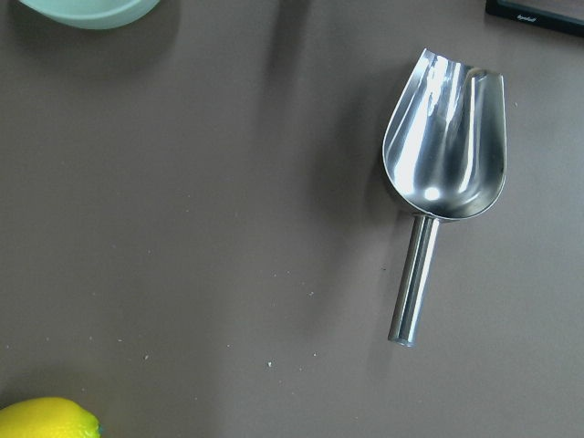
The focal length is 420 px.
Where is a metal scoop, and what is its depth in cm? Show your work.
Location: (444, 146)
Edge pixels: (396, 198), (496, 198)
Size in the image = 496 − 396 = 100 px
Actual size ≈ 7.8 cm
Depth = focal length × actual size / size in the image = 420 × 7.8 / 100 = 32.8 cm
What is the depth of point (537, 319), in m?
0.357
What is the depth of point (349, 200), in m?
0.350
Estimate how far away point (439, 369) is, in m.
0.349
